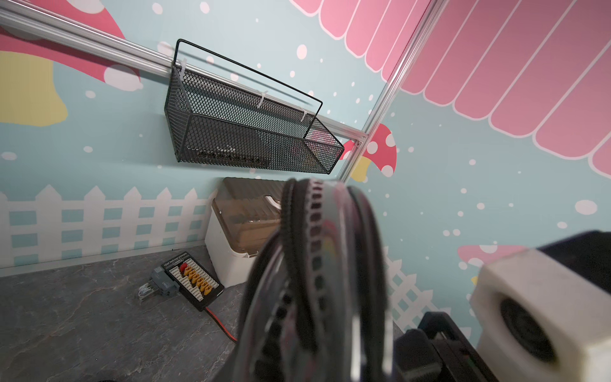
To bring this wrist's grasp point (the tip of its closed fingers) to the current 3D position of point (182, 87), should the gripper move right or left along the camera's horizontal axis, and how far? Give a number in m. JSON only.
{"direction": "left", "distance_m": 0.194}

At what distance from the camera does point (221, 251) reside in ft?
1.730

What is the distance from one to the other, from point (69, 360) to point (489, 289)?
0.562 metres

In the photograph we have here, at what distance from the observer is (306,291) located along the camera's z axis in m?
0.064

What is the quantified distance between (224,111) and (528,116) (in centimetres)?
75.5

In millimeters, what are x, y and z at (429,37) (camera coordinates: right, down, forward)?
(410, -471, 725)

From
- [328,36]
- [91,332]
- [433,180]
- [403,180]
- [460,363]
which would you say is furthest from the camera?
[403,180]

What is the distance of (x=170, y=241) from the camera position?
0.600 meters

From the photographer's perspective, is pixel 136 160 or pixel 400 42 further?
pixel 400 42

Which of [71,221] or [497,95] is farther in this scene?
[497,95]

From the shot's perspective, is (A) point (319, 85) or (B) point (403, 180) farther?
(B) point (403, 180)

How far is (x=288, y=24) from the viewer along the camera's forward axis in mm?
489

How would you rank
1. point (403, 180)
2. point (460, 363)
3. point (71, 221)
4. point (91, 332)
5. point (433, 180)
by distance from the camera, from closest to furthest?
1. point (460, 363)
2. point (91, 332)
3. point (71, 221)
4. point (433, 180)
5. point (403, 180)

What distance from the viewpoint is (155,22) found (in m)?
0.358

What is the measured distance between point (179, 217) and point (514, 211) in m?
0.889

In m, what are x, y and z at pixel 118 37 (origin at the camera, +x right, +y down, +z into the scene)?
(-0.294, -0.213, 0.329)

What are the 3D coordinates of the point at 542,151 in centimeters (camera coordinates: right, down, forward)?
(58.0, -7.9, 52.8)

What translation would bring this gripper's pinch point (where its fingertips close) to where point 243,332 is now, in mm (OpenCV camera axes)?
(-20, -8, -30)

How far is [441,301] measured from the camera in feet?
2.181

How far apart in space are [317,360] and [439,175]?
759mm

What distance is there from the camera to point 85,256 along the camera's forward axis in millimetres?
486

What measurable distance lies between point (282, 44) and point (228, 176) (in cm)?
34.3

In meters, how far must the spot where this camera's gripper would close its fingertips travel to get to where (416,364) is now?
0.076

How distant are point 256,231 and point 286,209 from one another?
44.6 centimetres

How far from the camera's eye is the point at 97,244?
0.489 m

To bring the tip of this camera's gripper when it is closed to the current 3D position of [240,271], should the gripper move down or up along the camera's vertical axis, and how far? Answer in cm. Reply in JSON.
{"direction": "down", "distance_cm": 14.9}

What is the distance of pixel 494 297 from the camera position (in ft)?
0.298
